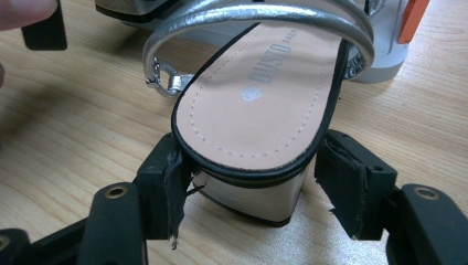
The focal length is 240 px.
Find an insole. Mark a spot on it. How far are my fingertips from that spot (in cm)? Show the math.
Where the fingertips would meet: pixel (252, 146), depth ≈ 11.2 cm
Insole: pixel (252, 104), depth ≈ 7.1 cm
Ahead = object depth − fingertip depth = 7.1 − 11.2 = -4.1 cm
Right of the fingertips ≈ -0.3 cm
Down from the fingertips ≈ -1.5 cm
Straight-line distance = √(ahead² + right² + down²) = √((-4.1)² + (-0.3)² + (-1.5)²) = 4.4 cm
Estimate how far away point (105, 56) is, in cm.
18.9
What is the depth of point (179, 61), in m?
0.178
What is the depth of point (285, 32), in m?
0.095
